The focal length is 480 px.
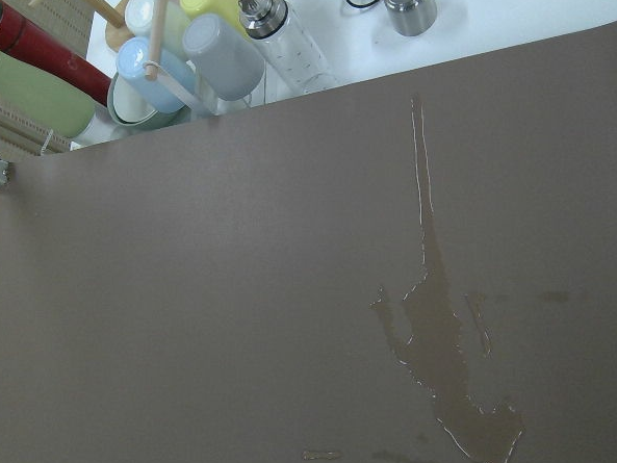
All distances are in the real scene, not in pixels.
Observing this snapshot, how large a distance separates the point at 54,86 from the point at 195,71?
0.200 m

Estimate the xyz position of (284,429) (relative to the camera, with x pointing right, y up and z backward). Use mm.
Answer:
(-22, -182, -443)

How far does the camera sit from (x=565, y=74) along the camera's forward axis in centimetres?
42.5

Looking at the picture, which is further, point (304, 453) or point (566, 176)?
point (304, 453)

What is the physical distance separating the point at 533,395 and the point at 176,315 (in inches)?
13.98

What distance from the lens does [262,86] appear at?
0.667m

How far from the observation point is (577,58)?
0.424m

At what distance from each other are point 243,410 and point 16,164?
0.524 meters

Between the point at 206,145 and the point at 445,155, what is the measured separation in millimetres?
278

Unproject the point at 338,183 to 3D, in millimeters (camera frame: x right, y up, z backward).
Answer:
(30, 48, -488)

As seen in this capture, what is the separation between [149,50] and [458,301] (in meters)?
0.428

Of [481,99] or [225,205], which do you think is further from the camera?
[225,205]

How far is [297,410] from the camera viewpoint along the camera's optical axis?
1.454 feet

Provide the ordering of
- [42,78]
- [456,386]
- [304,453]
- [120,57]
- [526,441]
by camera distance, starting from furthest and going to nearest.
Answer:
[42,78] → [120,57] → [304,453] → [456,386] → [526,441]

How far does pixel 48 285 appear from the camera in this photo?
0.622m

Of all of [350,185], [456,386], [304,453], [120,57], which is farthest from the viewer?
[120,57]

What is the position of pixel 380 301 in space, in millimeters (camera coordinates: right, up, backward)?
(65, -63, -439)

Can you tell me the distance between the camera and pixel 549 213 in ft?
1.314

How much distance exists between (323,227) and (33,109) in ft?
1.465

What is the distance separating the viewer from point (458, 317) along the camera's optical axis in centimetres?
40.8

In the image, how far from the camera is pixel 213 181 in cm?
55.5

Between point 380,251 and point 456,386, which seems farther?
point 380,251

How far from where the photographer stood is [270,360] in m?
0.468
